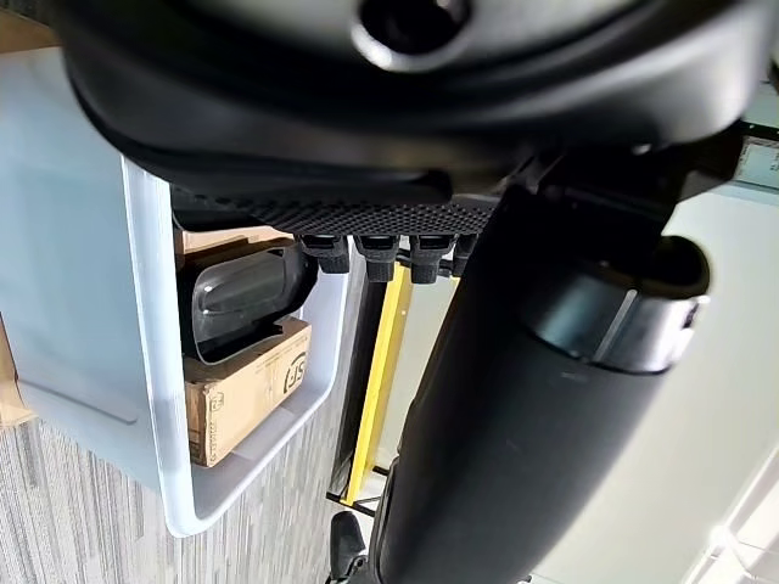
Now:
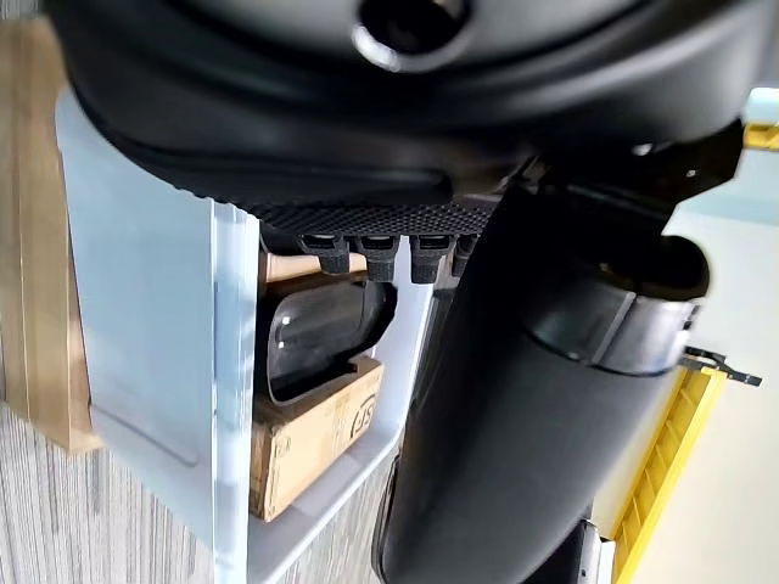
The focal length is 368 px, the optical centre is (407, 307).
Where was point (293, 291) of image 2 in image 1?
[214, 261]
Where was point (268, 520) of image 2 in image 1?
[210, 465]
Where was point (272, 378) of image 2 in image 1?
[199, 342]
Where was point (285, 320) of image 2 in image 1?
[207, 288]
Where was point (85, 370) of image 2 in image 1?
[6, 348]
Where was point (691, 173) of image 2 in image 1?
on the gripper
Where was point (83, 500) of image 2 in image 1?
[19, 475]
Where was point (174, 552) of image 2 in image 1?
[120, 517]
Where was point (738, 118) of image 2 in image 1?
on the gripper
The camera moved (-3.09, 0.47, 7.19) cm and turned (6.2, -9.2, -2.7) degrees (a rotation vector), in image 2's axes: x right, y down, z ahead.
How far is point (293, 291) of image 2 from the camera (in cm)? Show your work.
Match in image 1: (214, 261)
Lens distortion: small
With the camera's turn undone = (214, 261) rotated by (-6.2, 9.2, 2.7) degrees = (287, 296)
Parallax in x = 287 - 293 = -6 px, too small to triangulate
Depth by eye ≈ 40.5 cm
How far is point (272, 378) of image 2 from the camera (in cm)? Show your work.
Match in image 1: (199, 342)
Lens distortion: small
With the camera's turn undone = (199, 342) rotated by (-6.2, 9.2, 2.7) degrees = (267, 371)
Parallax in y = 371 - 378 = -7 px, too small to triangulate
Depth by eye ≈ 41.8 cm
